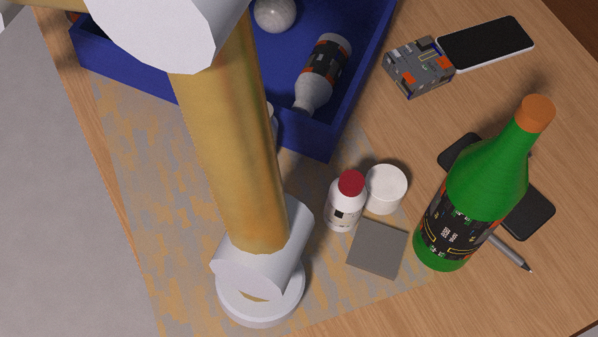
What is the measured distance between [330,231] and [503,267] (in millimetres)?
224

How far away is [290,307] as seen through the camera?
70.7 cm

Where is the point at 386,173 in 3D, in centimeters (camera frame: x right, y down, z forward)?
(11.2, 0.6, 79.5)

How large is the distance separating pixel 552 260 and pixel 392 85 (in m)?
0.326

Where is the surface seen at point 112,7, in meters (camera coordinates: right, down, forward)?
(-0.099, -0.086, 0.332)

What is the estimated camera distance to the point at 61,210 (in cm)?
166.9

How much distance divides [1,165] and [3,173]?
28mm

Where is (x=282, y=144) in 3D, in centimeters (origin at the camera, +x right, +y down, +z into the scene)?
(-2.2, -3.3, 84.5)

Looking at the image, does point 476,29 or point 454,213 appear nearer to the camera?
point 454,213

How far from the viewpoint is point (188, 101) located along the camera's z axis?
40.5 cm

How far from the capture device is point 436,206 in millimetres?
698

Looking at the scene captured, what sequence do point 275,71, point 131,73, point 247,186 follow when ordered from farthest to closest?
point 275,71 → point 131,73 → point 247,186

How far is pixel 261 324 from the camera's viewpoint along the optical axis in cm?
70.7

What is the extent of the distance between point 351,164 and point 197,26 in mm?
547

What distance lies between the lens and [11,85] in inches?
72.93

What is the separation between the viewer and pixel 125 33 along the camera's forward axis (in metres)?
0.347

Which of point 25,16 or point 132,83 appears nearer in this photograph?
point 132,83

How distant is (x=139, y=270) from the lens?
5.264ft

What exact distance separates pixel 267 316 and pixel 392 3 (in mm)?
478

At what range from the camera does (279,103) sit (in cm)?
88.2

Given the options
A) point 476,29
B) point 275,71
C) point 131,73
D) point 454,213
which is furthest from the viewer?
point 476,29

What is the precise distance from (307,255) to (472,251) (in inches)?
7.82

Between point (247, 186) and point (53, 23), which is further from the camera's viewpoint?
point (53, 23)
